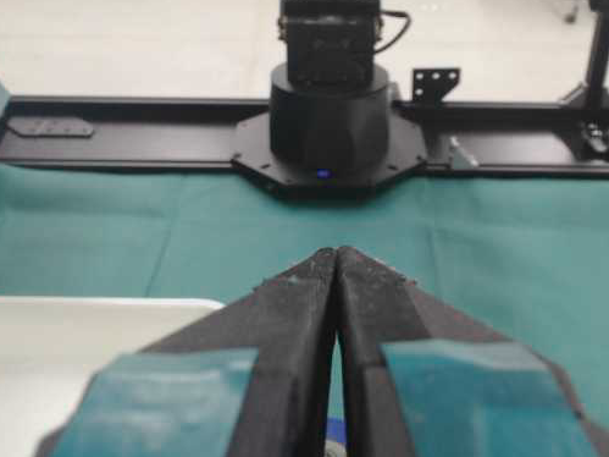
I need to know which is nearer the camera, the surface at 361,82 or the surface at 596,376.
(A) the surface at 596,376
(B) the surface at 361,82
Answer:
(A) the surface at 596,376
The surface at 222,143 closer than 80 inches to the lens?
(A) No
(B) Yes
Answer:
(B) Yes
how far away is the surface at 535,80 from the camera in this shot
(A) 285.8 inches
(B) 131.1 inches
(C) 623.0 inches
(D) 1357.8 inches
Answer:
(B) 131.1 inches
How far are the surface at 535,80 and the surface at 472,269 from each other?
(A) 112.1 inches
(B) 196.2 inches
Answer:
(A) 112.1 inches
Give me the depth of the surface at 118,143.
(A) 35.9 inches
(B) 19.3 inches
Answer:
(A) 35.9 inches
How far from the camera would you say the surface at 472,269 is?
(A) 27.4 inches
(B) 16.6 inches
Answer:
(A) 27.4 inches
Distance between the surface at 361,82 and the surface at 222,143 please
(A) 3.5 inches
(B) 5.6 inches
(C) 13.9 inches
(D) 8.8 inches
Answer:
(D) 8.8 inches
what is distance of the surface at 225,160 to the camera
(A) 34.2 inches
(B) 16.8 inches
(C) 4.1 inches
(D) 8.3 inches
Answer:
(A) 34.2 inches
